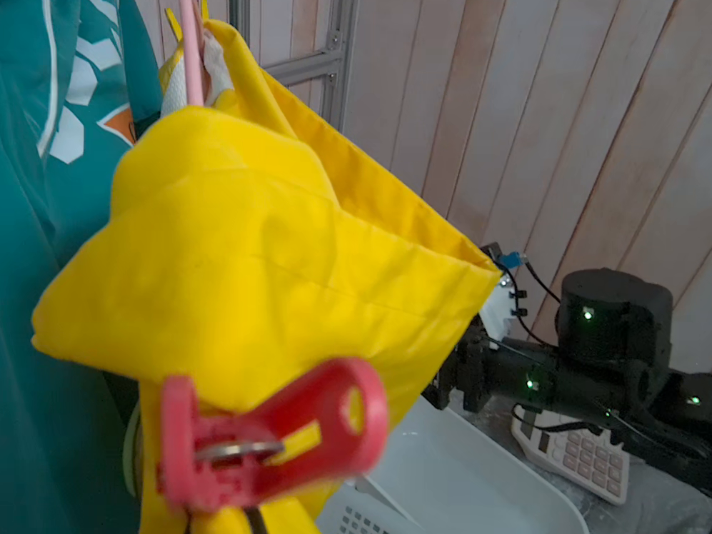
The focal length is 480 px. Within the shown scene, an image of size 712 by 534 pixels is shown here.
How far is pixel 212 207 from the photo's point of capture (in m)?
0.076

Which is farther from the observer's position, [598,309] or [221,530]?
[598,309]

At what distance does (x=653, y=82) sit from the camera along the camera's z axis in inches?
27.00

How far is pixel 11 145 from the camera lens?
5.53 inches

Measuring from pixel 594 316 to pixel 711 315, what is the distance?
16.37 inches

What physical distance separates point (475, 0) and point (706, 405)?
567 millimetres

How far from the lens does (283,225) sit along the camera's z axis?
0.084m

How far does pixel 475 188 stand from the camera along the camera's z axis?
86.8 centimetres

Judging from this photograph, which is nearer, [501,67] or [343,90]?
[501,67]

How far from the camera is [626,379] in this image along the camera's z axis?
0.430 metres

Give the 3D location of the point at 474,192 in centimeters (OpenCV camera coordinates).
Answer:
(18.2, -11.6, 87.3)

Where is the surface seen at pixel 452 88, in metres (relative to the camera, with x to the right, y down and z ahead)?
(0.141, -0.267, 0.828)

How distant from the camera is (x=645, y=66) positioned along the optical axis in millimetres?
685

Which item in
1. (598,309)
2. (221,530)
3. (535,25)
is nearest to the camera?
(221,530)

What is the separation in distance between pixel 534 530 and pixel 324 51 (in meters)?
0.737

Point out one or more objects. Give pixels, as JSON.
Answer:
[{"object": "yellow jacket", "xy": [261, 257]}, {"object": "red clothespin", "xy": [261, 442]}]

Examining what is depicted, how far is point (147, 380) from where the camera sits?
8.0 cm

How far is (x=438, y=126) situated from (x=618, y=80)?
246 mm
